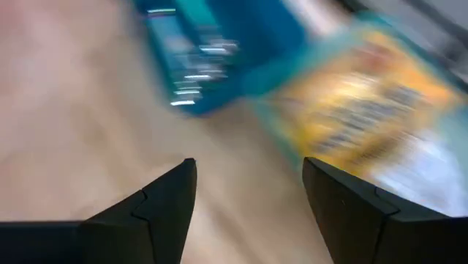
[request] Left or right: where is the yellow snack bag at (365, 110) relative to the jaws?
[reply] Hmm, right.
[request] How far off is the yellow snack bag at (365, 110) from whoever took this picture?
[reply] It's roughly 0.211 m from the lens.
